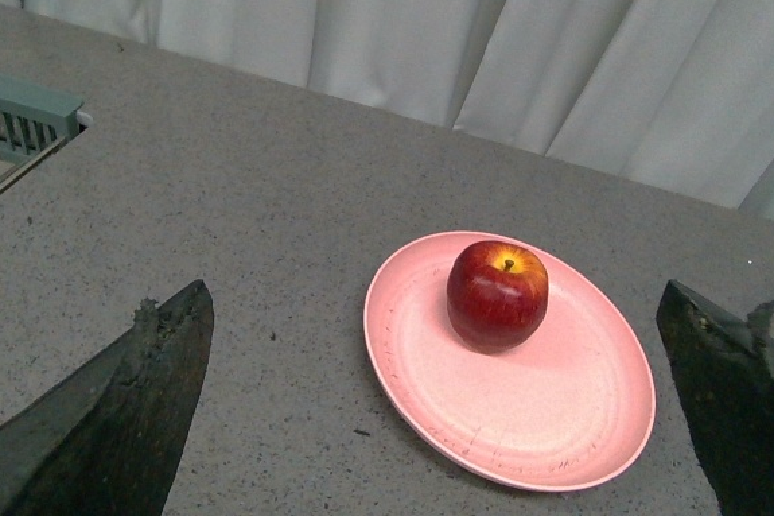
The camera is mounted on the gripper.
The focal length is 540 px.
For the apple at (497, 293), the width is 72 mm.
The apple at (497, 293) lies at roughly 377 mm from the camera.
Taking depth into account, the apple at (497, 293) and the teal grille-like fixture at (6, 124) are 546 mm apart.
